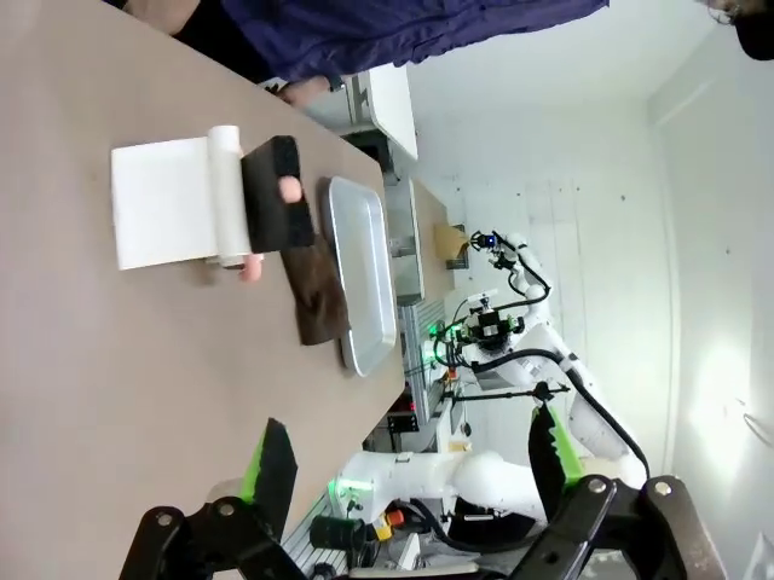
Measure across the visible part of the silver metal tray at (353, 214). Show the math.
Actual size ≈ 37.1 cm
Edge pixels: (348, 180), (376, 367)
Size in the image = √((376 - 348)² + (367 - 180)²) = 189 px
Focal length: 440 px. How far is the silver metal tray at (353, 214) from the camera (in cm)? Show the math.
Depth = focal length × actual size / size in the image = 440 × 37.1 / 189 = 86.4 cm
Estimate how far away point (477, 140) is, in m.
3.831
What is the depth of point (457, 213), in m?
3.948
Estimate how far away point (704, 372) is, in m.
3.082
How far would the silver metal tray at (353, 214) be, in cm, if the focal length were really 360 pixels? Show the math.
Depth = focal length × actual size / size in the image = 360 × 37.1 / 189 = 70.7 cm
